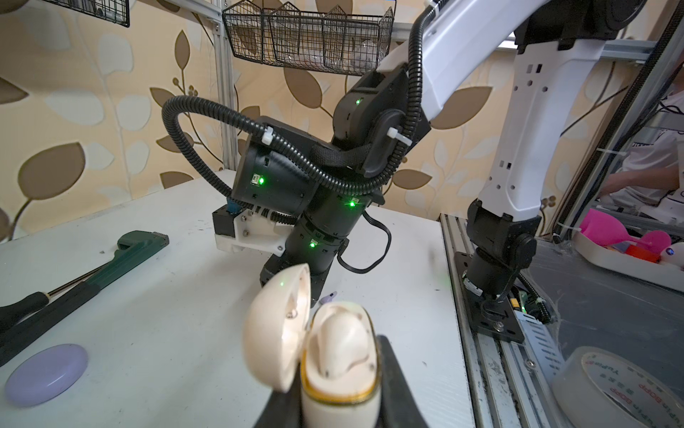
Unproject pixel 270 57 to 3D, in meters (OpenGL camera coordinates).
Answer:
(-0.189, 0.383, -0.630)

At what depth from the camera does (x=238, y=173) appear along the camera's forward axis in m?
0.187

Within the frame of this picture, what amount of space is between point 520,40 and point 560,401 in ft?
1.239

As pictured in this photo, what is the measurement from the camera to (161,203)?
0.547 m

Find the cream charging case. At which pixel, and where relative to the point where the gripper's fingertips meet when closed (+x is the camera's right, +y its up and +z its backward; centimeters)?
(340, 365), offset (0.1, 1.5, 3.3)

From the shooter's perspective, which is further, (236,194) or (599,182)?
(599,182)

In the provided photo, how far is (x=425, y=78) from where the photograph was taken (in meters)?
0.193

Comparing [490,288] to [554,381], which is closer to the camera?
[554,381]

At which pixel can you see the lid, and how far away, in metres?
(277, 325), 0.069 metres

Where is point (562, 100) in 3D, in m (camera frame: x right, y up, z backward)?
(0.240, 0.114, -0.258)

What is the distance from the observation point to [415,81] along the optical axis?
18.2 cm

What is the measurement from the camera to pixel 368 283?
403mm

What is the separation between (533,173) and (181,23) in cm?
81.2

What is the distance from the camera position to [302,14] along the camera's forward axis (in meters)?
0.602

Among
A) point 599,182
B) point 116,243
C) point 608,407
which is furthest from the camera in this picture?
point 599,182

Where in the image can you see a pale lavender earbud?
[330, 296]

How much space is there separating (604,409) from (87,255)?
67.9cm

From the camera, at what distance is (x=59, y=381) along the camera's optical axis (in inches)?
8.51

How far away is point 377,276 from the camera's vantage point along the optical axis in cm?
42.0

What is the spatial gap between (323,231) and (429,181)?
0.545m
